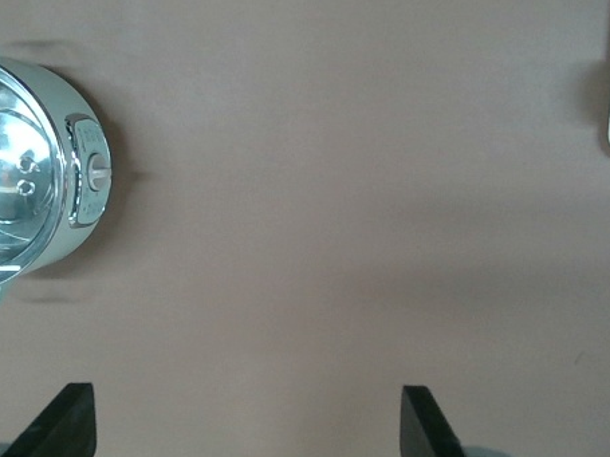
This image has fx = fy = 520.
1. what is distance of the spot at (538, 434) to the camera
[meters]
0.690
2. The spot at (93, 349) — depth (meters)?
0.671
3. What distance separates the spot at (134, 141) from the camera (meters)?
0.625
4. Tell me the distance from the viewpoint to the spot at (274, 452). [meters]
0.696
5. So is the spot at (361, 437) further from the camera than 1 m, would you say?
No
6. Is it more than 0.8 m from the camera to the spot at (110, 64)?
No
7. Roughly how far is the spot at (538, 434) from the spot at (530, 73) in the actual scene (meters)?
0.457
